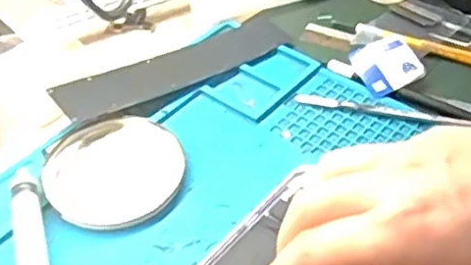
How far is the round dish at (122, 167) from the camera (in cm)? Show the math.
Edges: (40, 174), (186, 173)
Real span ≈ 8.2 cm
Span in pixels = √((186 − 40)² + (174 − 173)²) = 146 px
Focal length ≈ 650 px
Depth = focal length × real span ÷ span in pixels = 650 × 8.2 ÷ 146 = 36.5 cm
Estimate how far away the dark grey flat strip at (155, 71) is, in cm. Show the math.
Edges: (62, 111), (287, 33)
Real span ≈ 15.8 cm
Span in pixels = √((287 − 62)² + (111 − 33)²) = 238 px
Depth = focal length × real span ÷ span in pixels = 650 × 15.8 ÷ 238 = 43.2 cm
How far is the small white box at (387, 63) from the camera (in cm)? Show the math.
Edges: (359, 79), (413, 51)
Real span ≈ 4.1 cm
Span in pixels = √((413 − 359)² + (79 − 51)²) = 61 px
Depth = focal length × real span ÷ span in pixels = 650 × 4.1 ÷ 61 = 43.7 cm
